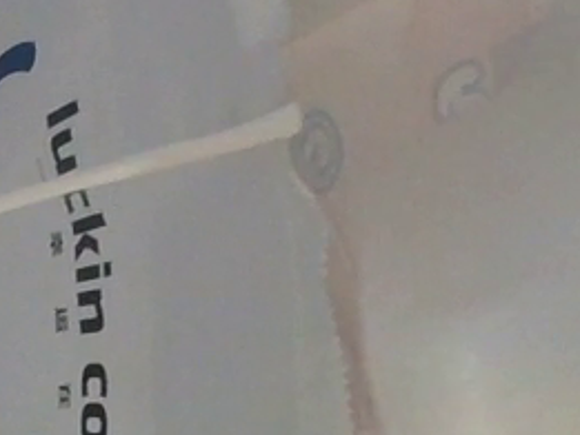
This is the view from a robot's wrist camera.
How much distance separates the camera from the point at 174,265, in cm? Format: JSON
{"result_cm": 16.0}
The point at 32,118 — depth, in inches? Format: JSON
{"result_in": 8.0}
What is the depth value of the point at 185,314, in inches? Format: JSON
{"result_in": 6.2}
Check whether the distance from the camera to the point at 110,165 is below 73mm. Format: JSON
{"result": false}
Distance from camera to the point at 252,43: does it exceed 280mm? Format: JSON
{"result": false}
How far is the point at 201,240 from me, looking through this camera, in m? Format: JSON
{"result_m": 0.153}
